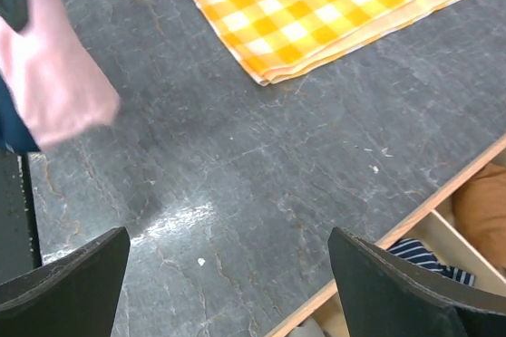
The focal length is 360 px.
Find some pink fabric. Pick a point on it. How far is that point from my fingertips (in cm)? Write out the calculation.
Where the fingertips would meet: at (228, 240), depth ≈ 14.9 cm
Pink fabric: at (64, 97), depth ≈ 24.6 cm
Forward = object depth - fingertip depth = 24.6 - 14.9 = 9.7 cm
Right of the fingertips ≈ -11.5 cm
Down from the fingertips ≈ -8.6 cm
Total distance = sqrt(forward^2 + right^2 + down^2) = sqrt(9.7^2 + (-11.5)^2 + (-8.6)^2) = 17.3 cm
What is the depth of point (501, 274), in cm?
28.7
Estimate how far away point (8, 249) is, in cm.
35.0
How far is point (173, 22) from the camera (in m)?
0.45
